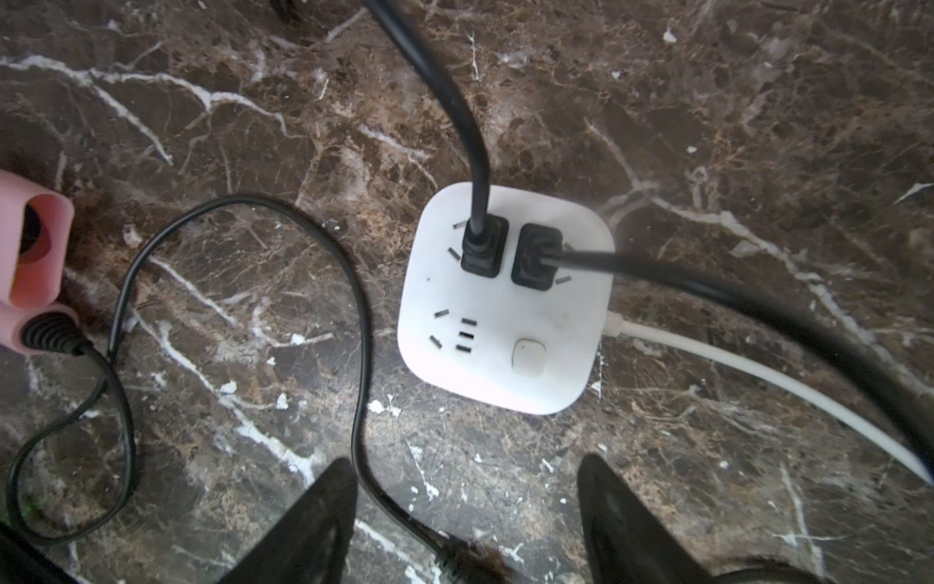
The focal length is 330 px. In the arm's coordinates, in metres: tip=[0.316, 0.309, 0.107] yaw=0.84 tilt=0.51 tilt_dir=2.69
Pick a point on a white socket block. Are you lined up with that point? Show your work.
White socket block: at (497, 341)
Going straight down, the gripper lands at: (487, 405)
Offset right in the picture: about 0.005 m
Offset up in the picture: about 0.029 m
Picture right, in the arm's axes = (cos(yaw), sin(yaw)) = (cos(0.84), sin(0.84)) = (0.667, 0.745)
Picture up, in the arm's axes = (-sin(yaw), cos(yaw)) = (-0.745, 0.667)
Move = offset right * picture right + offset up * picture up = 0.005 * (0.667, 0.745) + 0.029 * (-0.745, 0.667) = (-0.018, 0.023) m
New position = tip + move = (0.316, 0.309) + (-0.018, 0.023) = (0.298, 0.332) m
Length of the move = sqrt((-0.018)^2 + 0.023^2) = 0.029 m
Lined up (within 0.02 m)? 0.029 >= 0.02, so no
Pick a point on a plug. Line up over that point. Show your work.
Plug: at (540, 240)
Going straight down, the gripper lands at: (487, 405)
Offset right in the picture: about 0.024 m
Offset up in the picture: about 0.074 m
Picture right, in the arm's axes = (cos(yaw), sin(yaw)) = (cos(0.84), sin(0.84)) = (0.667, 0.745)
Picture up, in the arm's axes = (-sin(yaw), cos(yaw)) = (-0.745, 0.667)
Move = offset right * picture right + offset up * picture up = 0.024 * (0.667, 0.745) + 0.074 * (-0.745, 0.667) = (-0.039, 0.067) m
New position = tip + move = (0.316, 0.309) + (-0.039, 0.067) = (0.277, 0.376) m
Length of the move = sqrt((-0.039)^2 + 0.067^2) = 0.078 m
Lined up to begin with (within 0.02 m)? 0.078 >= 0.02, so no
